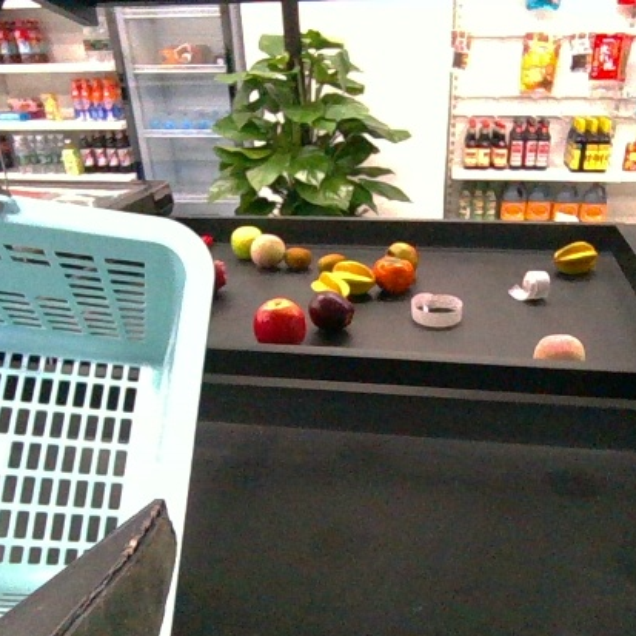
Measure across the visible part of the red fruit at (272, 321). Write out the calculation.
True size ≈ 9.1 cm
Edge pixels: (254, 321), (305, 321)
Apparent size = 305 - 254 = 51 px
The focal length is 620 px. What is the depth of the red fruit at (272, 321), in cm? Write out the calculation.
Distance from the camera = focal length × true size / apparent size = 620 × 9.1 / 51 = 110.6 cm
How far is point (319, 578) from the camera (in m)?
0.648
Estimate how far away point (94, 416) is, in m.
0.488
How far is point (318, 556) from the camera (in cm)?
67.2
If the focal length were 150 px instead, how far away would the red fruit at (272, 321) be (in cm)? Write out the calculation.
Distance from the camera = focal length × true size / apparent size = 150 × 9.1 / 51 = 26.8 cm
